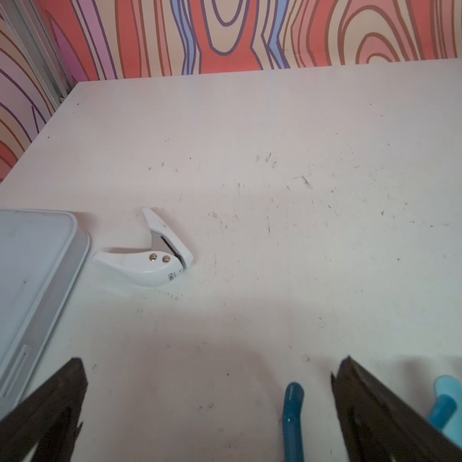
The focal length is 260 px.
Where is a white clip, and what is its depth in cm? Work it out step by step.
Position in the image: (152, 266)
Edge pixels: (126, 276), (171, 231)
Size in pixels = sqrt((171 - 126)^2 + (276 - 231)^2) = 64 px
True size ≈ 4.1 cm
Depth = focal length * true size / size in pixels = 260 * 4.1 / 64 = 16.7 cm
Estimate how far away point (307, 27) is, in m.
0.34
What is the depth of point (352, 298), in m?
0.17
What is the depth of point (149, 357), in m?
0.16
